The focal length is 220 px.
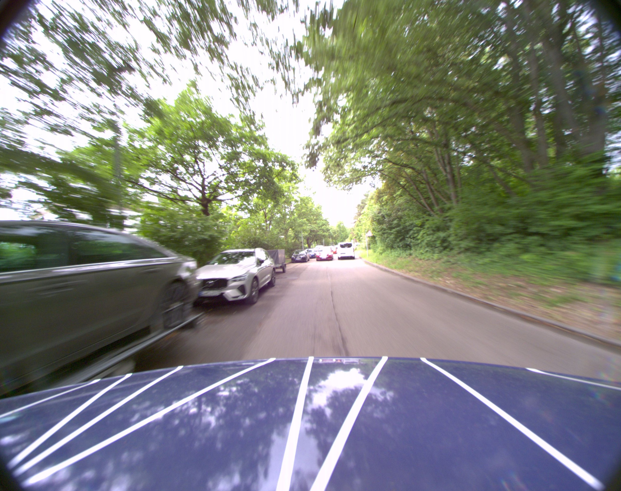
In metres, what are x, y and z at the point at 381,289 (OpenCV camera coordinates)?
(2.68, 1.61, 8.42)

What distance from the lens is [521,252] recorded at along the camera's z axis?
6.79m

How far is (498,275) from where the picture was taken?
22.2 ft

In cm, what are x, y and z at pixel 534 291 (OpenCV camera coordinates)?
(537, 105, 526)

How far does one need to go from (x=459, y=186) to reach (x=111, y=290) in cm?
1569

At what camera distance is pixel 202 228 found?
8490 millimetres

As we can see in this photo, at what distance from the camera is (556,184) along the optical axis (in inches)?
254

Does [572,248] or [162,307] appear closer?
[162,307]

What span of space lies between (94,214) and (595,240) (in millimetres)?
11451

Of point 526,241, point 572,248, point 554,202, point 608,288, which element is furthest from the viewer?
point 526,241

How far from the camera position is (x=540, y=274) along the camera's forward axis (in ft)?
18.7

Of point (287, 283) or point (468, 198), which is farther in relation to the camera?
point (287, 283)

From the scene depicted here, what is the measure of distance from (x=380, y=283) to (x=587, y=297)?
6.04 meters

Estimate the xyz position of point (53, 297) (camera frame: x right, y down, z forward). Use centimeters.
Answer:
(-209, 40, 176)

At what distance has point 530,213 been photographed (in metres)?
7.30

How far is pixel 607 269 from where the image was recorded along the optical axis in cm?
447

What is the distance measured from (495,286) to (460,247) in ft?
12.4

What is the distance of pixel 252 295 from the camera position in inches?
241

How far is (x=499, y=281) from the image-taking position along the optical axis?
21.3 ft

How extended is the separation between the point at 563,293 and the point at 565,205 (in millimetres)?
2372

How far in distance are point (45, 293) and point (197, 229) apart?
23.6 ft

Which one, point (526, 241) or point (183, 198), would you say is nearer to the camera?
point (526, 241)

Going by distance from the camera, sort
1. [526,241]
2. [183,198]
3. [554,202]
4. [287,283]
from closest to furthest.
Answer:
[554,202] < [526,241] < [287,283] < [183,198]
